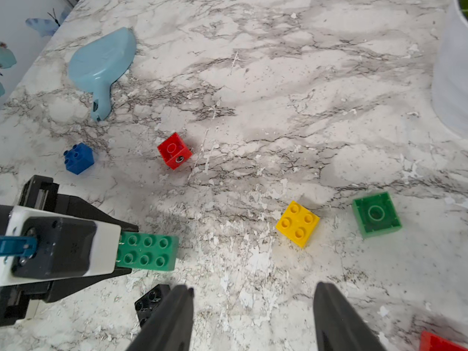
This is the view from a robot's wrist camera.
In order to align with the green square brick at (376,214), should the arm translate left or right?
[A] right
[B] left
A
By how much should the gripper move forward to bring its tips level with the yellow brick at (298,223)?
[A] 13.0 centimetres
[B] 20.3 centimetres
A
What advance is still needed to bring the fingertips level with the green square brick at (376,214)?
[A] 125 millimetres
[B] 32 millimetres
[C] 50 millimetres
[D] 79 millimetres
A
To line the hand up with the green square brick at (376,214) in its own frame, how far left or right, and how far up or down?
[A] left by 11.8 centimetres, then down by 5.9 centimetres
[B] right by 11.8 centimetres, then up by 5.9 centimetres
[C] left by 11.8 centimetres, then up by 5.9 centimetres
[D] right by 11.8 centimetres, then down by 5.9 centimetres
D
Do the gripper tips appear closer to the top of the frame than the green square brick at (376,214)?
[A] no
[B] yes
A
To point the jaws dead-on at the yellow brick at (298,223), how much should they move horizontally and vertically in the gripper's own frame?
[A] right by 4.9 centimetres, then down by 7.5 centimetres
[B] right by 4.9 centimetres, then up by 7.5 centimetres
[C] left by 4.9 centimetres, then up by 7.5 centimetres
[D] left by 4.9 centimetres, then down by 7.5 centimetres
A
